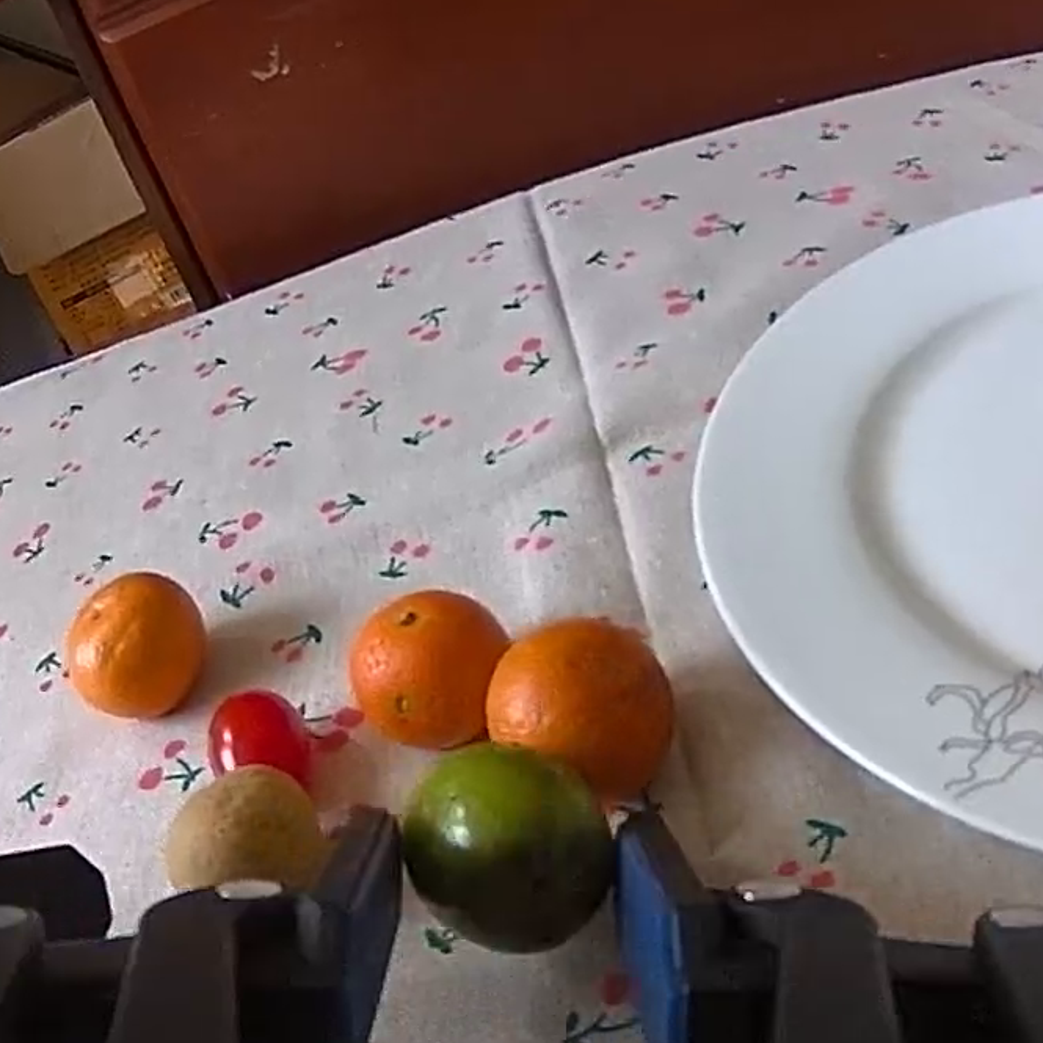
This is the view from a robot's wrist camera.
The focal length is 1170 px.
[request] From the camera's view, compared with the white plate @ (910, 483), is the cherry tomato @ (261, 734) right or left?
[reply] Left.
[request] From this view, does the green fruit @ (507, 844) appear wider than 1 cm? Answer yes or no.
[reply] Yes.
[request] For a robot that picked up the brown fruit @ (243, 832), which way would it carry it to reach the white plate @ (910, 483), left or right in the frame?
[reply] Right.
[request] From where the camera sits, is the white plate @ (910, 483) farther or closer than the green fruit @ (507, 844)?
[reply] Farther.
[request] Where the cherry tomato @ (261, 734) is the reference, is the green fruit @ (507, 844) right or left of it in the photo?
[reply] Right.
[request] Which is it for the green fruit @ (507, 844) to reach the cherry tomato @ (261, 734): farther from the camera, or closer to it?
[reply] Farther.
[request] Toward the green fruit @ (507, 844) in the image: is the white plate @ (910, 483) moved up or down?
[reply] Down.
